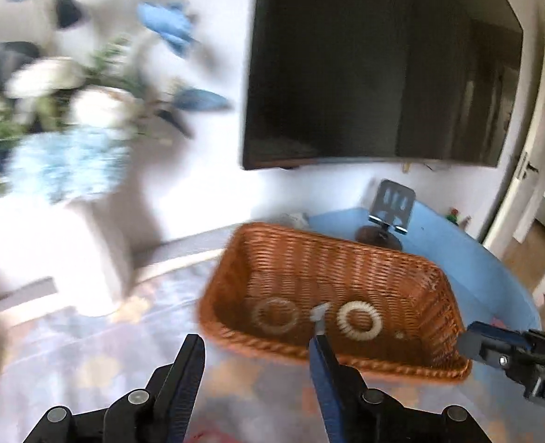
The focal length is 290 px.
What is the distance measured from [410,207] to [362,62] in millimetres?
264

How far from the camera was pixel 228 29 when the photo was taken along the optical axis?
0.297 m

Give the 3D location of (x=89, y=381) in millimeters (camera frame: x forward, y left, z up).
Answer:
(216, 189, -158)

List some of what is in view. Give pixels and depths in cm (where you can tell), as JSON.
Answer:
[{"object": "phone stand", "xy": [391, 213], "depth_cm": 46.3}, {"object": "white coil hair tie", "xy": [359, 319]}, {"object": "brown wicker basket", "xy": [442, 293], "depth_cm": 31.8}, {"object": "dark screen", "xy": [377, 55], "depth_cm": 30.5}, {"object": "clear ring", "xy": [275, 316]}, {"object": "silver hair clip", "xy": [319, 321], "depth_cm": 30.1}]

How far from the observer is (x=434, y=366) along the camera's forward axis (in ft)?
0.853

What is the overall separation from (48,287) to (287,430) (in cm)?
34.9

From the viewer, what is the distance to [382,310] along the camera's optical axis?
0.336 meters

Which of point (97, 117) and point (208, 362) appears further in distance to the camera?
point (208, 362)

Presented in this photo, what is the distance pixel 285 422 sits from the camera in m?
0.220

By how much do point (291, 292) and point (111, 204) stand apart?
0.846 ft

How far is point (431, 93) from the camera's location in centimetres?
39.6

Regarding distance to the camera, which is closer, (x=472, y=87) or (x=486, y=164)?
(x=472, y=87)

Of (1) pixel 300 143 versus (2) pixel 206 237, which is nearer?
(1) pixel 300 143

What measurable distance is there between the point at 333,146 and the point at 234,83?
149 mm

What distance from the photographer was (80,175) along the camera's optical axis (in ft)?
0.611

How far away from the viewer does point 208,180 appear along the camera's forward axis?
0.398 metres

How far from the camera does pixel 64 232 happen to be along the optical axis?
22.3 centimetres

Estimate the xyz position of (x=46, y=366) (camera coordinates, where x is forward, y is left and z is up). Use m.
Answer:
(0.213, 0.251, -0.149)
